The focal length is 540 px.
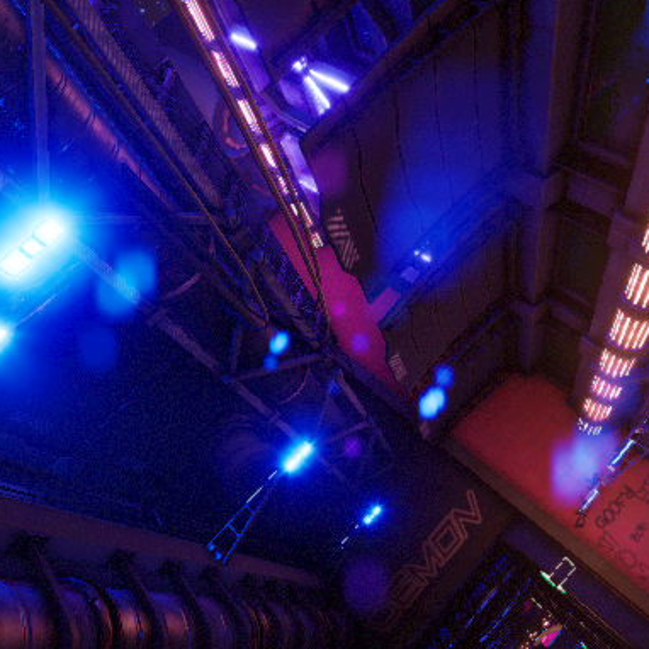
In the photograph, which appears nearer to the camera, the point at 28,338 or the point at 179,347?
the point at 28,338

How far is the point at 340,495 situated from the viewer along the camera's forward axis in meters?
21.4

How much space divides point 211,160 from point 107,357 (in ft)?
20.1

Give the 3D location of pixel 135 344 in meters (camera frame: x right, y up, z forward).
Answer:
(-5.36, -0.63, 15.72)

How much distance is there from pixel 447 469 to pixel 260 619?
1083cm

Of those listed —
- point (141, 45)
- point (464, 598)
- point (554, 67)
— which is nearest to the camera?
point (554, 67)

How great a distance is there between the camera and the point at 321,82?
45.2ft

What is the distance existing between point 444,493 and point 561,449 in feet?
15.4

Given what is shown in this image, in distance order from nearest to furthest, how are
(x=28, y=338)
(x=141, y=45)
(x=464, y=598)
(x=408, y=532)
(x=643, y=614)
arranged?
(x=141, y=45)
(x=28, y=338)
(x=643, y=614)
(x=408, y=532)
(x=464, y=598)

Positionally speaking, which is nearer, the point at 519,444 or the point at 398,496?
the point at 519,444

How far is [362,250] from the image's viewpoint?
31.3ft

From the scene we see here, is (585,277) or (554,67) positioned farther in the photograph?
(585,277)

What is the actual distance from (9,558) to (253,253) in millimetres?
5766

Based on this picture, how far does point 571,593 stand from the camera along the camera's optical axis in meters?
17.3

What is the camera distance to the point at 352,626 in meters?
17.5

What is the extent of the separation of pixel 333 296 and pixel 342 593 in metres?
11.9

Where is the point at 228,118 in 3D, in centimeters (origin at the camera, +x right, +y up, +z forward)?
(-377, 809, 2261)

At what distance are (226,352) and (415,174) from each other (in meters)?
5.06

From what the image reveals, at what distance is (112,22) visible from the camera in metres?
10.7

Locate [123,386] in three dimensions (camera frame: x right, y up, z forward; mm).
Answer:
(-5955, -1920, 16314)

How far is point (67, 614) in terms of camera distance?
21.3ft

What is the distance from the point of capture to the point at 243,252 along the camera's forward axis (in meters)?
9.71

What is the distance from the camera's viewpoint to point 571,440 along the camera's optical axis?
58.0 ft
